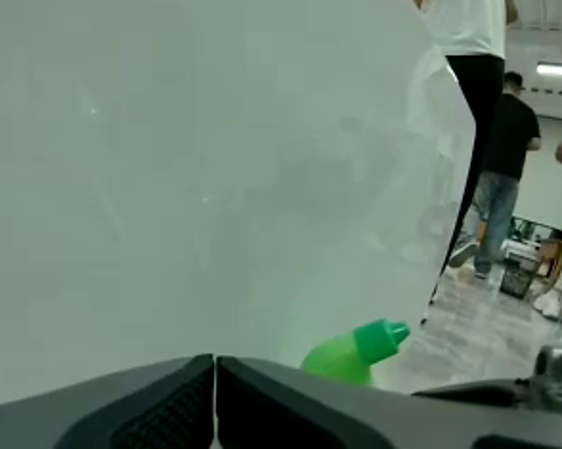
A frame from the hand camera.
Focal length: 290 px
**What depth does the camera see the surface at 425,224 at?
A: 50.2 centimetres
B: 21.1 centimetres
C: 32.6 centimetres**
A

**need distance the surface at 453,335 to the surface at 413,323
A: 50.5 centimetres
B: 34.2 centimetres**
B

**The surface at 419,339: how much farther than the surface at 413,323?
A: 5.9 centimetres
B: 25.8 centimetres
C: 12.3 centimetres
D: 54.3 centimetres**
C

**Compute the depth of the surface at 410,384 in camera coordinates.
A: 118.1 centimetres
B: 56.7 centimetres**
B

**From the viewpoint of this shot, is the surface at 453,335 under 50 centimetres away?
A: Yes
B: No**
B

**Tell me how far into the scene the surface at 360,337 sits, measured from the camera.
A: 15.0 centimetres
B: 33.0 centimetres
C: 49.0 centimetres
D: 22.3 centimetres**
D

